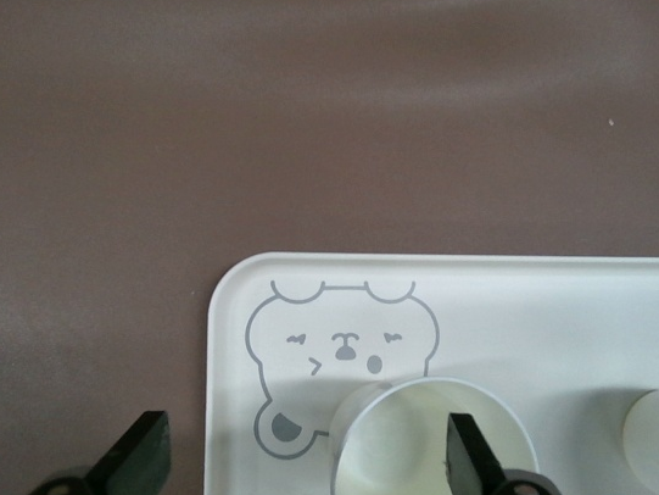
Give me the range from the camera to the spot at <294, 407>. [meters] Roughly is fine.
I'd estimate 0.24 meters.
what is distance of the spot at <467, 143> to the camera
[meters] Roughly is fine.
It's roughly 0.28 meters from the lens.
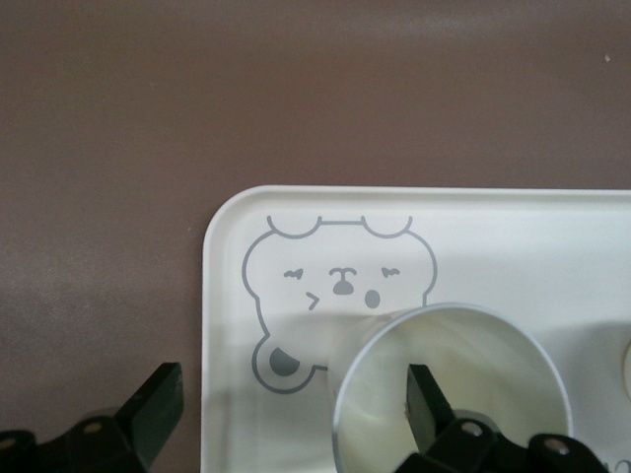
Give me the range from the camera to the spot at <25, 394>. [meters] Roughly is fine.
I'd estimate 0.18 meters.
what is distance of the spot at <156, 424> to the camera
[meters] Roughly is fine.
It's roughly 0.13 meters from the lens.
